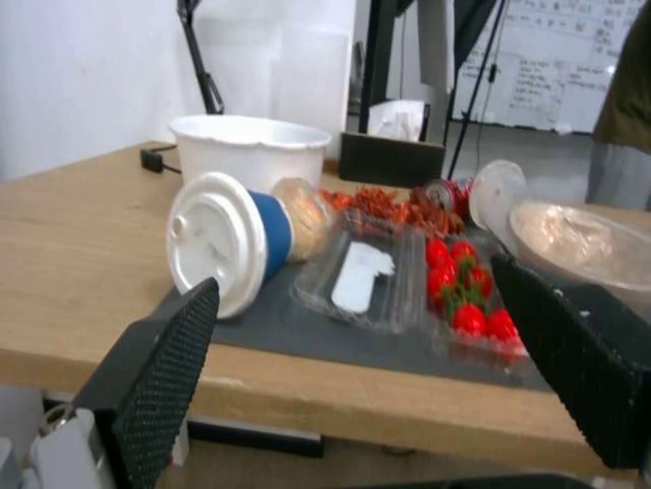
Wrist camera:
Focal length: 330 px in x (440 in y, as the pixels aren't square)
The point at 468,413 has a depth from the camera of 219 millimetres.
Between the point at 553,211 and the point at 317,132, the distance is 334 millimetres.
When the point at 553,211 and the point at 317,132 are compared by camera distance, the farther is the point at 317,132.
